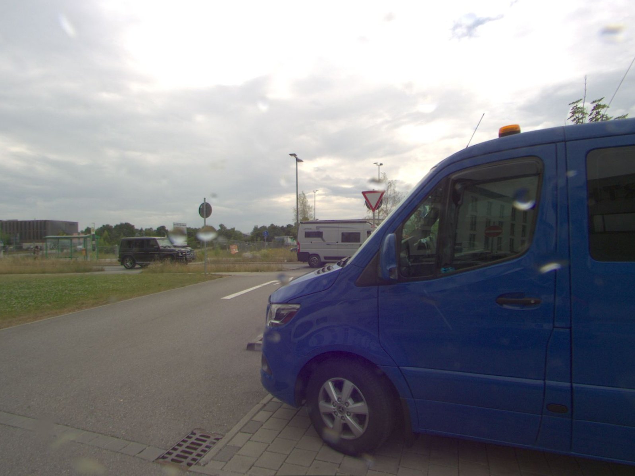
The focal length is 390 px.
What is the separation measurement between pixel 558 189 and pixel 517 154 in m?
0.31

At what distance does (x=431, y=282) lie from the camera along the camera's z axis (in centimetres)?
260

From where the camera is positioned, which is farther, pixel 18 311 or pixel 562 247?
pixel 18 311

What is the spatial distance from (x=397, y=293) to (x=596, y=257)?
1174 millimetres

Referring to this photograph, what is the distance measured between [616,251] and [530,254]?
417 millimetres

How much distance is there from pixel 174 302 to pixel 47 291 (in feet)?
13.9

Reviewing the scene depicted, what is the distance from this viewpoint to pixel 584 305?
2259 mm

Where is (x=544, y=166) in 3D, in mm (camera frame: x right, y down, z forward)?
(1383, -415, 2402)

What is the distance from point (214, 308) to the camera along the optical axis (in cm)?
833

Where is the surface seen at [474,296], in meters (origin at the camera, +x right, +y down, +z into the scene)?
(1.00, 0.36, 2.50)

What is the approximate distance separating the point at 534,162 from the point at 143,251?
25.5 m

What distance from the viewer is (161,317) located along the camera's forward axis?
7.47 meters

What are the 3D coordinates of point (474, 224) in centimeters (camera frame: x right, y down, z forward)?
(102, -8, 255)

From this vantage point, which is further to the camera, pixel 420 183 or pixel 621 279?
pixel 420 183

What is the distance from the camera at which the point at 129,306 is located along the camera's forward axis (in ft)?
28.6

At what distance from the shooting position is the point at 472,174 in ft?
8.48

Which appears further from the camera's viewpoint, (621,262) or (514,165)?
(514,165)

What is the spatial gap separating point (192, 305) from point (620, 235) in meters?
7.99

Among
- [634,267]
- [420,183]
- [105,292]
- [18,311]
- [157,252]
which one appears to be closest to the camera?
[634,267]

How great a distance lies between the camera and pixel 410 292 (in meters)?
2.65

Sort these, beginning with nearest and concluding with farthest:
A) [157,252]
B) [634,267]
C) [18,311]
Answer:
[634,267], [18,311], [157,252]

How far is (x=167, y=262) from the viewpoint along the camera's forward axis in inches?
847

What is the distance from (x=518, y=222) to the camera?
97.9 inches
